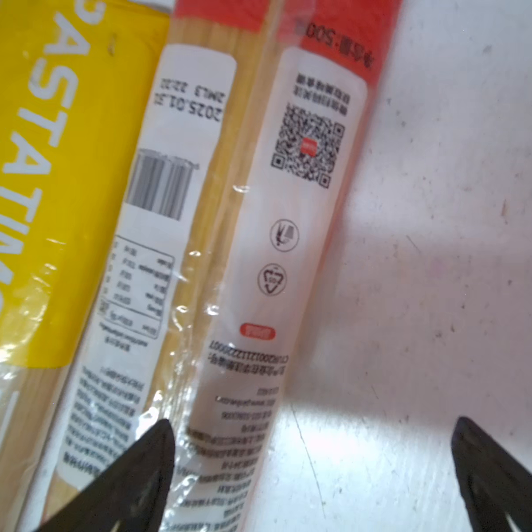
### Do the jaws appear to the left of the red-ended bag @ (268,231)? Return a boolean.
false

### In the photo, which way is toward the red-ended bag @ (268,231) for the gripper, vertically speaking?
up

